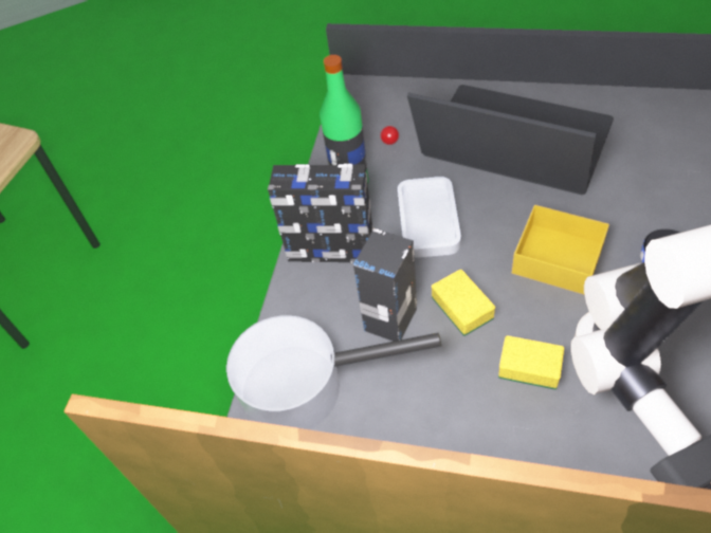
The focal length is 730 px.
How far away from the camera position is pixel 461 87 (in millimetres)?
1606

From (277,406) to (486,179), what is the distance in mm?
619

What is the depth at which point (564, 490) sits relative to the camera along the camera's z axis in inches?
25.54

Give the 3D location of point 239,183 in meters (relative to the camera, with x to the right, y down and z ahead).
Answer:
(-0.380, -0.272, 2.374)

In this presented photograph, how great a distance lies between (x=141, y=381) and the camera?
77.11 inches

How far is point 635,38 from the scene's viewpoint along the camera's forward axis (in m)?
1.48

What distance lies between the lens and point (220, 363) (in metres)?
1.97

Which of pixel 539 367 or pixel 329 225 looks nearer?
pixel 539 367

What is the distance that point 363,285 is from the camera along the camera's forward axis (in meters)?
1.14

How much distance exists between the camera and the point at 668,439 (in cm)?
95.9

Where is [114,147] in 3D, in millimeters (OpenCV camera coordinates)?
(-848, -419, 2541)

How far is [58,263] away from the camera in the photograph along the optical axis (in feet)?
7.35

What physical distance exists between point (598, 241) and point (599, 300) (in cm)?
28.2

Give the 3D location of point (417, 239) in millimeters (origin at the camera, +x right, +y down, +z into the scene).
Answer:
(117, -51, 1372)

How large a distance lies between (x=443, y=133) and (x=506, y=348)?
44.8 centimetres

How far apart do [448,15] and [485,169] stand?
5.120 feet

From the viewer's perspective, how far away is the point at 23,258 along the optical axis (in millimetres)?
2268

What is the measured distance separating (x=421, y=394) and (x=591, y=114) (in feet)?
2.39

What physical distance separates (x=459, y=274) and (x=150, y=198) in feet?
4.64
